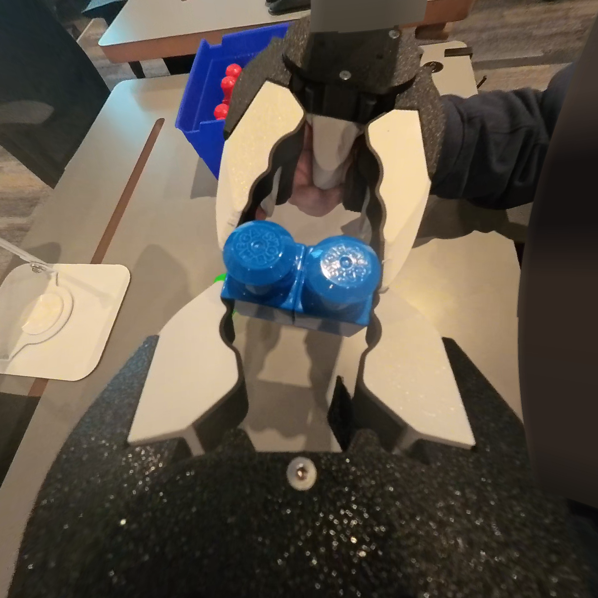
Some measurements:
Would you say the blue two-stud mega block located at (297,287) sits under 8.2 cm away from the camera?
Nope.
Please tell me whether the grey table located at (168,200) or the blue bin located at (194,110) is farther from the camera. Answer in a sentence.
I think the grey table.
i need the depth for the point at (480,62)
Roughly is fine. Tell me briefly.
Maybe 149 cm.
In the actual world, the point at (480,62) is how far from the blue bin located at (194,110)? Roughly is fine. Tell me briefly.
About 202 cm apart.
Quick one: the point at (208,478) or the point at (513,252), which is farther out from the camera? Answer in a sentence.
That's the point at (513,252).
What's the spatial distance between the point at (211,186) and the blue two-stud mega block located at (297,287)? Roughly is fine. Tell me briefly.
About 40 cm apart.
